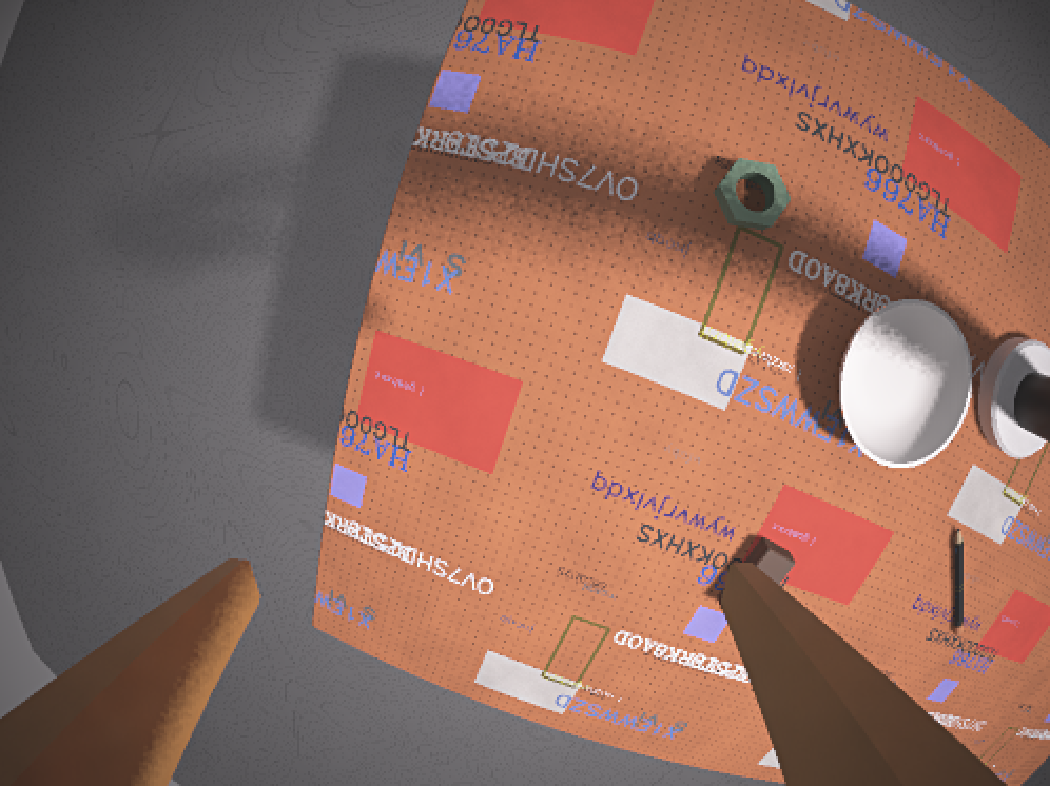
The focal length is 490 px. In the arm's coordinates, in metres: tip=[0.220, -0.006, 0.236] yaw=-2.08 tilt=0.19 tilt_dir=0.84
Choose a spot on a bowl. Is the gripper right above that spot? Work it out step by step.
Bowl: at (905, 382)
Spot straight below the gripper: (577, 383)
Error right in the picture: about 0.228 m
Error up in the picture: about 0.016 m
Picture right, in the arm's axes = (cos(yaw), sin(yaw)) = (cos(-2.08), sin(-2.08)) = (-0.487, -0.873)
Picture up, in the arm's axes = (-sin(yaw), cos(yaw)) = (0.873, -0.487)
Move = error right * picture right + error up * picture up = 0.228 * (-0.487, -0.873) + 0.016 * (0.873, -0.487) = (-0.097, -0.207) m
Target = tip + move = (0.220, -0.006) + (-0.097, -0.207) = (0.123, -0.213) m
Distance to move = sqrt((-0.097)^2 + (-0.207)^2) = 0.229 m
Lined up (within 0.02 m)? 0.229 >= 0.02, so no
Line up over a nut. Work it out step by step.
Nut: at (768, 188)
Spot straight below the gripper: (577, 383)
Error right in the picture: about 0.116 m
Error up in the picture: about 0.128 m
Picture right, in the arm's axes = (cos(yaw), sin(yaw)) = (cos(-2.08), sin(-2.08)) = (-0.487, -0.873)
Picture up, in the arm's axes = (-sin(yaw), cos(yaw)) = (0.873, -0.487)
Move = error right * picture right + error up * picture up = 0.116 * (-0.487, -0.873) + 0.128 * (0.873, -0.487) = (0.055, -0.164) m
Target = tip + move = (0.220, -0.006) + (0.055, -0.164) = (0.275, -0.170) m
Distance to move = sqrt(0.055^2 + (-0.164)^2) = 0.173 m
Lined up already (within 0.02 m)? 0.173 >= 0.02, so no
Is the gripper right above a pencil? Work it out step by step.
Pencil: at (958, 582)
Spot straight below the gripper: (577, 383)
Error right in the picture: about 0.333 m
Error up in the picture: about -0.141 m
Picture right, in the arm's axes = (cos(yaw), sin(yaw)) = (cos(-2.08), sin(-2.08)) = (-0.487, -0.873)
Picture up, in the arm's axes = (-sin(yaw), cos(yaw)) = (0.873, -0.487)
Move = error right * picture right + error up * picture up = 0.333 * (-0.487, -0.873) + (-0.141) * (0.873, -0.487) = (-0.285, -0.222) m
Target = tip + move = (0.220, -0.006) + (-0.285, -0.222) = (-0.065, -0.228) m
Distance to move = sqrt((-0.285)^2 + (-0.222)^2) = 0.361 m
Lined up (within 0.02 m)? 0.361 >= 0.02, so no
